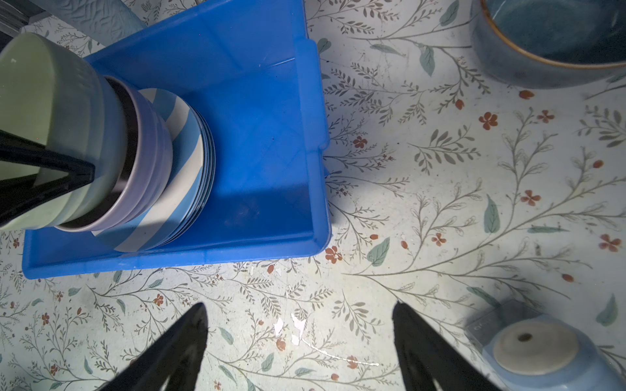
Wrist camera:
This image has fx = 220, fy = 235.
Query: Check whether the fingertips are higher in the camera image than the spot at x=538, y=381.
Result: yes
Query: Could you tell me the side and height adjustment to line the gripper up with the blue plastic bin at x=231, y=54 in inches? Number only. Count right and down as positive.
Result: (-3.3, -4.2)
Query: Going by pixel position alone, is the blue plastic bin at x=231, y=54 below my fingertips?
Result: no
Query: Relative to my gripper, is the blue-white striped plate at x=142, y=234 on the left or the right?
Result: left
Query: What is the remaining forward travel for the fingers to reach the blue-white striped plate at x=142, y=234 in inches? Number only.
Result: 6.4
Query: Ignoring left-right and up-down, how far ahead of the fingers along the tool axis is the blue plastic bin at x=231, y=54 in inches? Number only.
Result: 10.1
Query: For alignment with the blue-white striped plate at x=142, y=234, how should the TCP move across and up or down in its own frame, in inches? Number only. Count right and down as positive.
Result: (-7.7, 3.2)
